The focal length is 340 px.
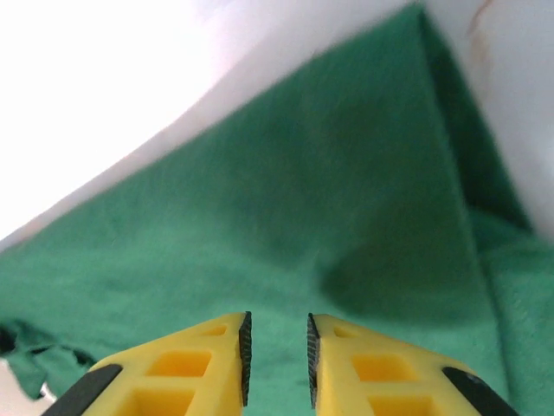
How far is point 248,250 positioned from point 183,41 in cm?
6.7

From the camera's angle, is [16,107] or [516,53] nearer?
[516,53]

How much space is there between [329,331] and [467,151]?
0.05 m

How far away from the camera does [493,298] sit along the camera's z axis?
8.9 centimetres

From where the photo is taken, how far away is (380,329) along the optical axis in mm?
116

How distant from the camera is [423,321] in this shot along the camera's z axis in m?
0.10

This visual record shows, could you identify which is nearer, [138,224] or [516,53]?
[516,53]

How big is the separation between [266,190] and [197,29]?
0.150 feet

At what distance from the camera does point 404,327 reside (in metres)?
0.11

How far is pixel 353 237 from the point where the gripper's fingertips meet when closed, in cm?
3.3

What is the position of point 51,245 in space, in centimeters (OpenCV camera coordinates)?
(-12.1, 2.0, 18.3)

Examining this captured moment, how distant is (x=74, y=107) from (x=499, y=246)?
0.451 ft

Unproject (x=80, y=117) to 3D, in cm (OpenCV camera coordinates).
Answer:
(-7.0, -3.2, 12.1)

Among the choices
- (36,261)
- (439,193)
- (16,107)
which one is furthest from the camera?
(36,261)

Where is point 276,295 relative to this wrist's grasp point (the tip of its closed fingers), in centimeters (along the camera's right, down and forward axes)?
(-0.1, -0.1, 3.3)

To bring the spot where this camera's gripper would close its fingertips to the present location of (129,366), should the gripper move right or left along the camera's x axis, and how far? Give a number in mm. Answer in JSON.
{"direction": "left", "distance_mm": 29}

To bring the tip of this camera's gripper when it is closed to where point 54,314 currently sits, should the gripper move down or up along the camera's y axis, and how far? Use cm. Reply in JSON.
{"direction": "down", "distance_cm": 4.6}

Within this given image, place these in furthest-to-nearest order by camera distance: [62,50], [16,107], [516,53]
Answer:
1. [16,107]
2. [62,50]
3. [516,53]

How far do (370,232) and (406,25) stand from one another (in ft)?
0.17

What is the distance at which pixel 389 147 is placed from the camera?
3.10 inches

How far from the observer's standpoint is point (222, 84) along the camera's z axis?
8.9 centimetres

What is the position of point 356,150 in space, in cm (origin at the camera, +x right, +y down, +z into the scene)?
(2.0, -1.4, 8.3)

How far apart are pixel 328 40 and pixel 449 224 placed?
5.2cm

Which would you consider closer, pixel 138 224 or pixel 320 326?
pixel 320 326

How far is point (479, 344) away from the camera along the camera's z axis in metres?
0.10

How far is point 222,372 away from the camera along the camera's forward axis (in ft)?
0.20

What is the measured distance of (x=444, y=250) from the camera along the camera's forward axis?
8.9cm
